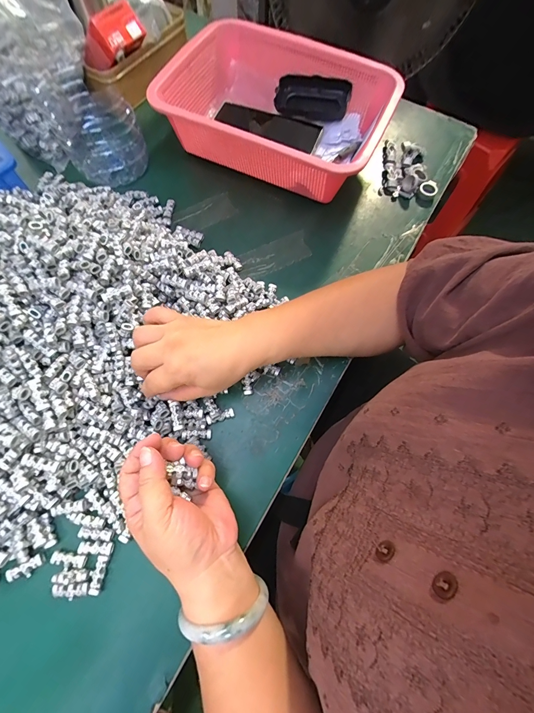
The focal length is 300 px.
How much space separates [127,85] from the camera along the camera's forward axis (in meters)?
0.461

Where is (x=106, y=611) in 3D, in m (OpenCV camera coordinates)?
(-0.143, 0.228, 0.268)

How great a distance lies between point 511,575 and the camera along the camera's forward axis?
0.141 metres

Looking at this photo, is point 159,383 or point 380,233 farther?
point 380,233

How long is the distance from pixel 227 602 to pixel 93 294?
29.4 centimetres

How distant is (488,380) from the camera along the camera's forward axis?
7.57 inches

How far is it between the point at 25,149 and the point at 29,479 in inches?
18.14

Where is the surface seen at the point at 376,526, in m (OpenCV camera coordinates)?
(0.074, 0.114, 0.202)

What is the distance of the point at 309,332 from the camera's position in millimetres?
293

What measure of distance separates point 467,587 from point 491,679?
3.1 centimetres

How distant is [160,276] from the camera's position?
0.345 m

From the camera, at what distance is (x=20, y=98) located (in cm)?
39.0

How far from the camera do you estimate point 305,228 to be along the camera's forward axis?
0.418m

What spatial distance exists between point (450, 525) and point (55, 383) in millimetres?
336

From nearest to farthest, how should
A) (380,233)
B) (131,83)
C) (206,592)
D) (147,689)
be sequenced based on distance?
(206,592) → (147,689) → (380,233) → (131,83)

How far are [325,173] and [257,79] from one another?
0.267 metres

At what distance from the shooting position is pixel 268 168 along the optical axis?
1.323ft

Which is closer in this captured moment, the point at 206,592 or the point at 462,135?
the point at 206,592

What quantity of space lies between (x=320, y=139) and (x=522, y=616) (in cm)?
52.5

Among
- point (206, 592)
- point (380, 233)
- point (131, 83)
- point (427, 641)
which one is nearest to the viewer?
point (427, 641)

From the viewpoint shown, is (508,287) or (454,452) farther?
(508,287)

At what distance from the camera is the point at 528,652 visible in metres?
0.126

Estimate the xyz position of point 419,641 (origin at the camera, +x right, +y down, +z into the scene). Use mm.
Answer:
(75, 140, 147)
